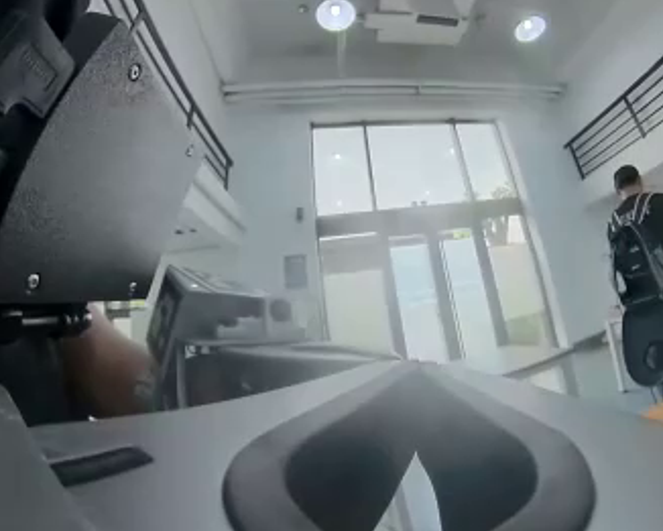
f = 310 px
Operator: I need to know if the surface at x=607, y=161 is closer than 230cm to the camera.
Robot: No
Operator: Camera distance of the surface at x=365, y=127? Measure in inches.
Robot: 248.9in
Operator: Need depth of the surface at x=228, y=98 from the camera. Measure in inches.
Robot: 227.5in
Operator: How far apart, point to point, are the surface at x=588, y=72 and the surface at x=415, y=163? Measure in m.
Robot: 4.676m
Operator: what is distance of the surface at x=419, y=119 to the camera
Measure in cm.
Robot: 626.6cm
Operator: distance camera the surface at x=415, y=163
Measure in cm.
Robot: 615.4cm
